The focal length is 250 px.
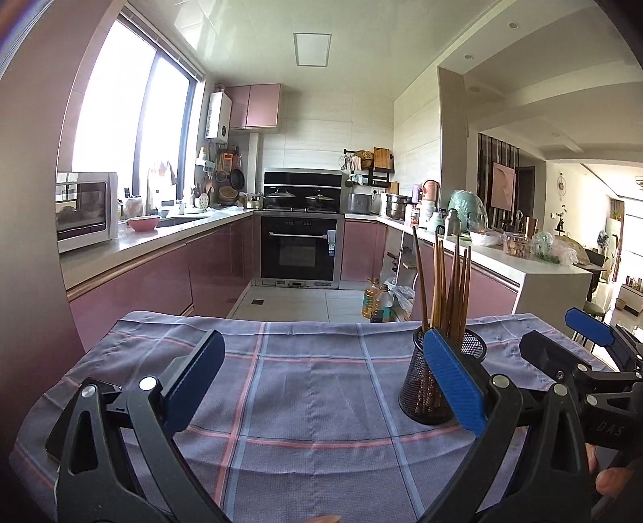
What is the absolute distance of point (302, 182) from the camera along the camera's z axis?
2.738 meters

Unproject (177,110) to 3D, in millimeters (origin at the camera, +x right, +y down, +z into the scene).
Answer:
(-1373, -1406, 1716)

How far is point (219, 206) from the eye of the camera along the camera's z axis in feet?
7.986

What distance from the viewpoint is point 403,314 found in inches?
68.15

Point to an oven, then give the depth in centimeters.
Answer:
(299,251), 249.8 centimeters

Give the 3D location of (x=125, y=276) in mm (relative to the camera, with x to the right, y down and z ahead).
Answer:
(-609, 52, 582)

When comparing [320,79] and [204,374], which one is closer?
[204,374]

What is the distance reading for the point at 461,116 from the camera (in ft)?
5.172

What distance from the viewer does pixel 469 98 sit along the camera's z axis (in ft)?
6.753

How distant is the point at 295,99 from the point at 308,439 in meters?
3.249

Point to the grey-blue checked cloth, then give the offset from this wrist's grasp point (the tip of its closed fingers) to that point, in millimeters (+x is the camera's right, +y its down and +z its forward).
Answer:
[306, 386], offset (-22, 128, 159)

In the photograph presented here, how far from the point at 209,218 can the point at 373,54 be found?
1943 mm

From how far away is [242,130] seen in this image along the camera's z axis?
2511mm

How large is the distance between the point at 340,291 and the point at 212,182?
1.815 metres

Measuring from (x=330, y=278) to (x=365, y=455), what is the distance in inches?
94.58

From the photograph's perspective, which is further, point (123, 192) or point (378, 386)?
point (123, 192)

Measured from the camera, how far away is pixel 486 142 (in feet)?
9.277

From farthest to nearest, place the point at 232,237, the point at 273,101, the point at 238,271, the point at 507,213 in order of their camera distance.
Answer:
the point at 507,213, the point at 273,101, the point at 238,271, the point at 232,237

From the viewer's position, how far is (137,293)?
2.107 ft
